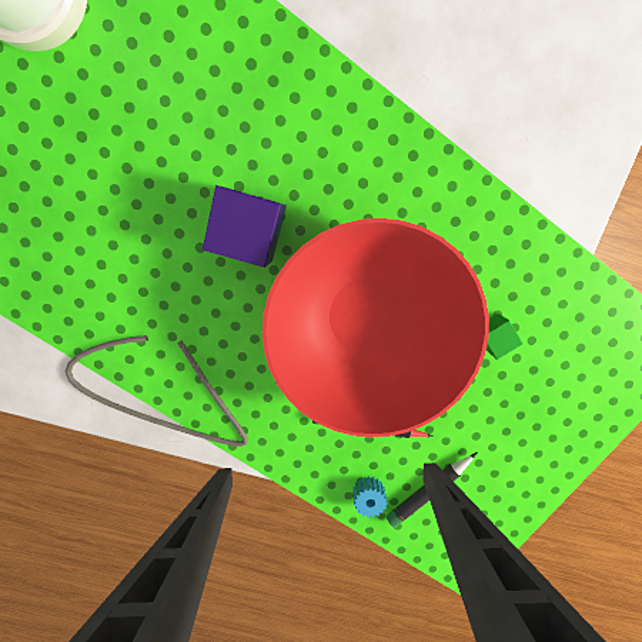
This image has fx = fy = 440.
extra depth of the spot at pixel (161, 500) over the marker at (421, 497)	0.93 m.
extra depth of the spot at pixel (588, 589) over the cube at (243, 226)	1.07 m.
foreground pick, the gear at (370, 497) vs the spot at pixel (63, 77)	The spot at pixel (63, 77).
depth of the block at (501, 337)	0.36 m.
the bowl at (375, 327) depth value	0.39 m.
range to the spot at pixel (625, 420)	0.41 m.
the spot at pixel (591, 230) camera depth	0.37 m.
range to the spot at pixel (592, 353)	0.39 m.
